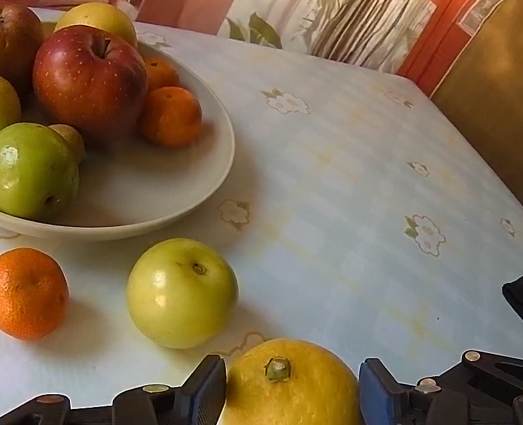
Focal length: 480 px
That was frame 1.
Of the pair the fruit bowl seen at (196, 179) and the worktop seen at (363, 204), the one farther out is the worktop.
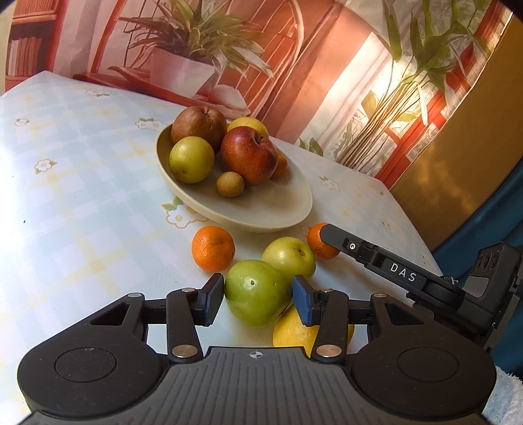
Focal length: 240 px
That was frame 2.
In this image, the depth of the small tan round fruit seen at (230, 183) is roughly 24.2 centimetres.
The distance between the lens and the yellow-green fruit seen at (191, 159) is 21.7 centimetres.
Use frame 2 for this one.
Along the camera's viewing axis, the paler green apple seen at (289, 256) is 18.8 centimetres out.
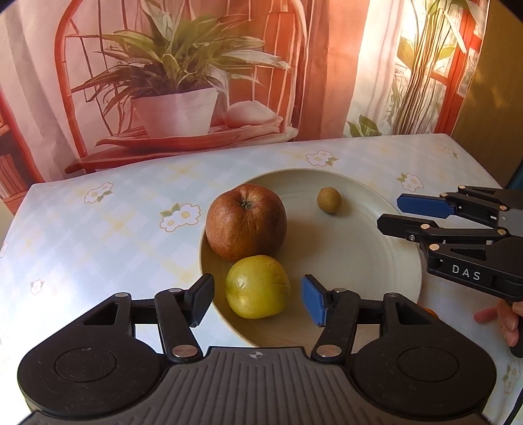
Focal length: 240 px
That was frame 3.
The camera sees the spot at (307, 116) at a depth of 42.2 centimetres.
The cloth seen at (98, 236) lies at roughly 22.9 centimetres from the camera.
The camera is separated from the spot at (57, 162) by 35.0 centimetres.
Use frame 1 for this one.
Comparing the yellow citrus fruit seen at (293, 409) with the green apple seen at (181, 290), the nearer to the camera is the yellow citrus fruit.
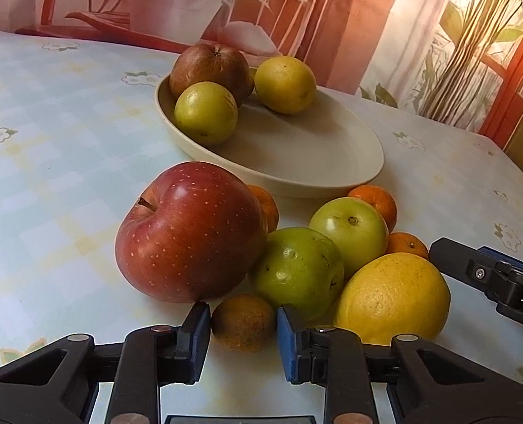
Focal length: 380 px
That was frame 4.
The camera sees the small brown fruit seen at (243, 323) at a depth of 14.4 centimetres.
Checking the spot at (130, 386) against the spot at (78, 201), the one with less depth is the spot at (130, 386).
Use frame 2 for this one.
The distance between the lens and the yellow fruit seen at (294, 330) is 13.7 centimetres.
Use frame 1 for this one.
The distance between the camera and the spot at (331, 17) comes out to 59.8 centimetres.
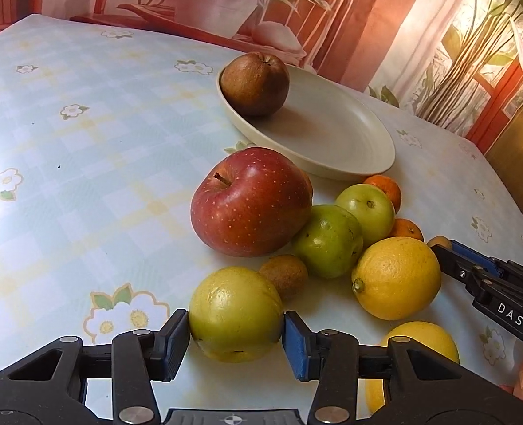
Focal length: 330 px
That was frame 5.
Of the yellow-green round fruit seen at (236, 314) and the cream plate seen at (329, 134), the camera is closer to the yellow-green round fruit.
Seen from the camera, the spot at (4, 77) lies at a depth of 24.7 centimetres.
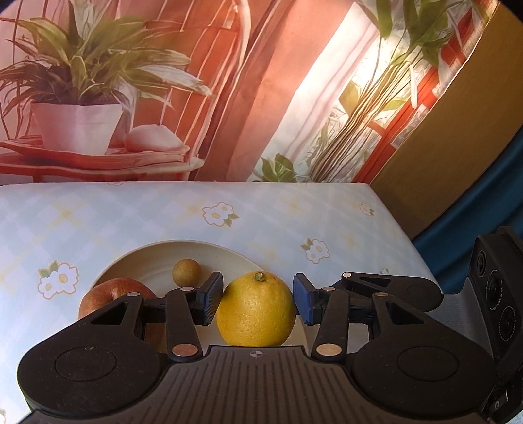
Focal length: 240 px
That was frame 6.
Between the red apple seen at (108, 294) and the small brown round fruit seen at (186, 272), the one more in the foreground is the red apple.
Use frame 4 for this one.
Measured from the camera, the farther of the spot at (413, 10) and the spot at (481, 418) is the spot at (413, 10).
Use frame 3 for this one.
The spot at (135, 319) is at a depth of 8.5 centimetres.
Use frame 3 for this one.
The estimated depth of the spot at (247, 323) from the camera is 16.1 centimetres.
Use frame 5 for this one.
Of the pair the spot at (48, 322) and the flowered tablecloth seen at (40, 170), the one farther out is the flowered tablecloth seen at (40, 170).
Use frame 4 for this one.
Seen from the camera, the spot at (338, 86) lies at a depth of 61.0 centimetres.
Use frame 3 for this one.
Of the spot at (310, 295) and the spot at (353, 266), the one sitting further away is the spot at (353, 266).
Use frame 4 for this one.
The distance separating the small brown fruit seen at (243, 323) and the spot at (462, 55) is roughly 64.1 centimetres.
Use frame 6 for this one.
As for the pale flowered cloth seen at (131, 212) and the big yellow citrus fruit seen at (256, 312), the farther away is the pale flowered cloth.
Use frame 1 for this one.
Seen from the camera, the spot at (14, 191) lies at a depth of 17.7 centimetres.
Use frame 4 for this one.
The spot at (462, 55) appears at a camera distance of 56.1 centimetres.
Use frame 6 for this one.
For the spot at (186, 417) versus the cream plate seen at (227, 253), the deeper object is the cream plate seen at (227, 253).
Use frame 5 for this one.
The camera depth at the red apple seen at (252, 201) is 16.6 centimetres.
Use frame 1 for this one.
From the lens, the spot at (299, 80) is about 45.5 centimetres away.
